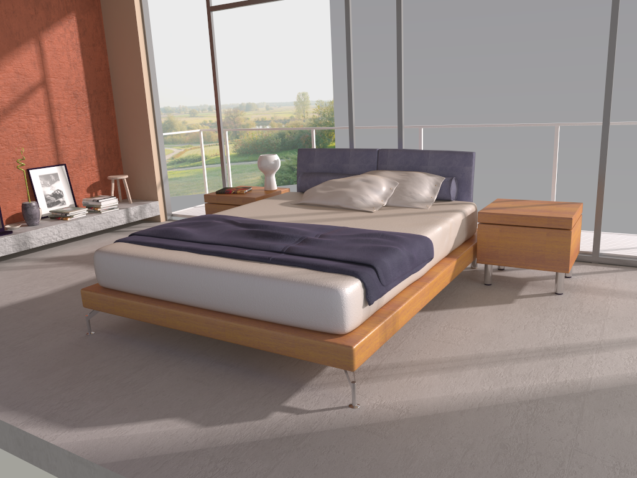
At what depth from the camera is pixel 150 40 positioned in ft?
21.3

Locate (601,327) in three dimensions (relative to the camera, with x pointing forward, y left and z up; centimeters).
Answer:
(331, -170, -53)

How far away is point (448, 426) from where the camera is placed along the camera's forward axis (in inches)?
94.5

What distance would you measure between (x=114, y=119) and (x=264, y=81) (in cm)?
1760

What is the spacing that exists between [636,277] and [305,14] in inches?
870

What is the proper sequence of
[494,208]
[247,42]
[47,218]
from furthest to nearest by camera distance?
[247,42] → [47,218] → [494,208]

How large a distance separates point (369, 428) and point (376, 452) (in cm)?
17

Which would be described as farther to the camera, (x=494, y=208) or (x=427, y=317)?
(x=494, y=208)

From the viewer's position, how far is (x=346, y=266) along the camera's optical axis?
9.15ft

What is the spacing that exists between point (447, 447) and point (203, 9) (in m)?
23.0

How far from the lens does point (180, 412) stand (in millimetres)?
2613

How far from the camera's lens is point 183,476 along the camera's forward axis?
2161mm

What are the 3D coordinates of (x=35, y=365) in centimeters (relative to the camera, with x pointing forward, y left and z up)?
(318, 163, -73)

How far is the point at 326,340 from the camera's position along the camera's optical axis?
8.49 ft

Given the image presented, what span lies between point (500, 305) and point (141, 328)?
2.40 metres

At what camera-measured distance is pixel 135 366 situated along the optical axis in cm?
310

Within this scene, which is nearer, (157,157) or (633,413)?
(633,413)

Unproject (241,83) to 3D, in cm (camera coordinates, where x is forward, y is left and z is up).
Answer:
(2338, 328, 660)

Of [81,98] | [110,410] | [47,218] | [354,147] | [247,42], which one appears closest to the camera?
[110,410]

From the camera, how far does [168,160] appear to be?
909 inches

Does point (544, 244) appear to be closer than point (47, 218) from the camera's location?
Yes

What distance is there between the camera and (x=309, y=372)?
293 centimetres

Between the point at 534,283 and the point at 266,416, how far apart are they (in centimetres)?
247
